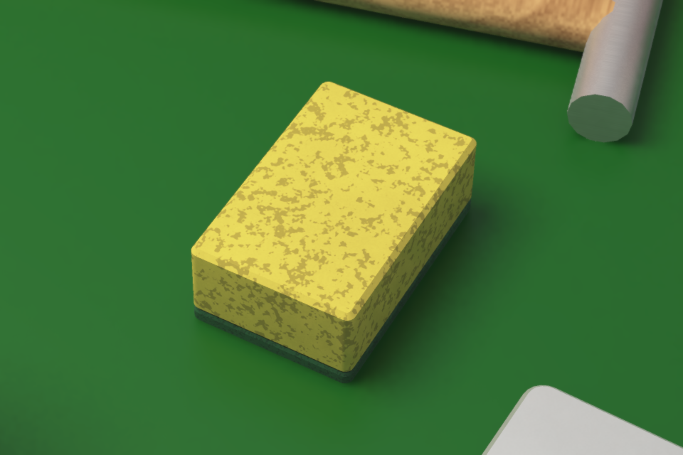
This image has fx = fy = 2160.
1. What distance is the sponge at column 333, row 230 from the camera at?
802 mm
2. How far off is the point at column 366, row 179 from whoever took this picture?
819 mm
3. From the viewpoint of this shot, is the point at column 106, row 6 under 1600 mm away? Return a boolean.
true
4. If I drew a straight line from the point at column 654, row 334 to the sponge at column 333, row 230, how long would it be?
130 mm
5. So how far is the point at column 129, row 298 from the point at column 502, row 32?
207 mm
